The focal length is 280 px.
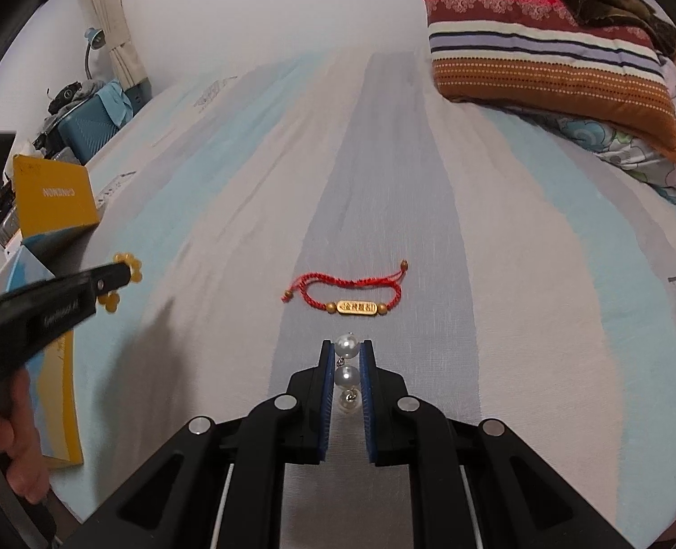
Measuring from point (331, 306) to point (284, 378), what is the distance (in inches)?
2.50

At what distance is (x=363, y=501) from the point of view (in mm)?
127

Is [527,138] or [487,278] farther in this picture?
[527,138]

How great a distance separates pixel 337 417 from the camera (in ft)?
0.53

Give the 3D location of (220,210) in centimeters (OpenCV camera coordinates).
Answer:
(-14.5, -8.0, 31.4)

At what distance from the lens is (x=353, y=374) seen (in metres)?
0.11

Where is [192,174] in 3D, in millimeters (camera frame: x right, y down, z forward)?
(-244, -169, 397)

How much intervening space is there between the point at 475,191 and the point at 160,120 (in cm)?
98.0

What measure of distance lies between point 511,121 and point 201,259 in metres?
0.64

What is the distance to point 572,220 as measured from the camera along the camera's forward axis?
0.25 metres

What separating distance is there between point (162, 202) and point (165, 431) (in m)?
0.33

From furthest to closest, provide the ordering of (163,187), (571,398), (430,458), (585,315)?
(163,187) → (585,315) → (571,398) → (430,458)

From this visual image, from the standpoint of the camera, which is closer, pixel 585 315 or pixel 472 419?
pixel 472 419

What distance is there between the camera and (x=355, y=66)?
683 millimetres

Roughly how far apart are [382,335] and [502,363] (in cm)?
9.4

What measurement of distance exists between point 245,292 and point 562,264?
1.008 ft

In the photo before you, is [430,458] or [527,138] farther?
[527,138]

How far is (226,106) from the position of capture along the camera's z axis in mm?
632

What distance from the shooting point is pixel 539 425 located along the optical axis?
5.29 inches

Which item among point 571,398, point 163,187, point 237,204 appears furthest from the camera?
point 163,187

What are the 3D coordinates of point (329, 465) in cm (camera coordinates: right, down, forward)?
(-0.6, 12.0, 14.4)

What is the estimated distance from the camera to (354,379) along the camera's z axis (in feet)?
0.35

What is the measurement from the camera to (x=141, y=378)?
186mm
